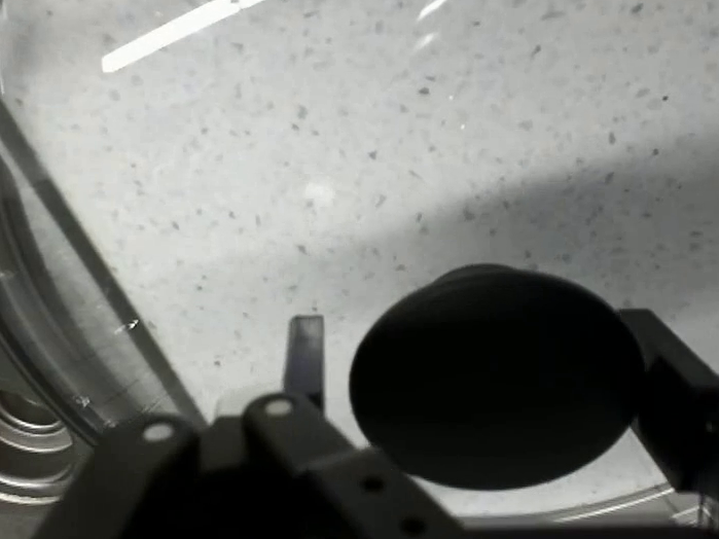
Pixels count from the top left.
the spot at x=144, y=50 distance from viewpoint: 184 millimetres
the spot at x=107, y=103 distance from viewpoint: 193 millimetres
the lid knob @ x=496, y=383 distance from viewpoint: 152 millimetres
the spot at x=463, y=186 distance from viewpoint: 201 millimetres
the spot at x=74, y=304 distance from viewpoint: 232 millimetres
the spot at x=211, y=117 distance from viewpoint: 194 millimetres
